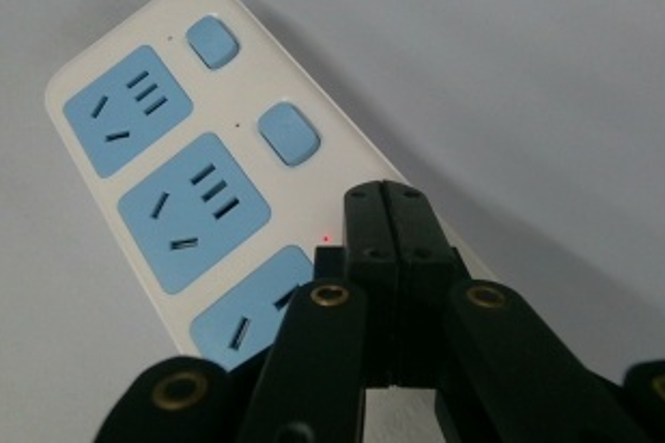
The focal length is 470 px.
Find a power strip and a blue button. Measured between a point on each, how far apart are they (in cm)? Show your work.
Power strip: pixel (220, 153), depth ≈ 12.8 cm
Blue button: pixel (291, 136), depth ≈ 12.5 cm
Offset in the image plane ≈ 2.0 cm
Depth offset = 12.8 − 12.5 = 0.3 cm
Distance = √(offset in the image plane² + depth offset²) = √(2.0² + 0.3²) = 2.0 cm
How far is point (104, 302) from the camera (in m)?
0.15
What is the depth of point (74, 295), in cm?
15.5
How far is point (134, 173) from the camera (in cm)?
13.2
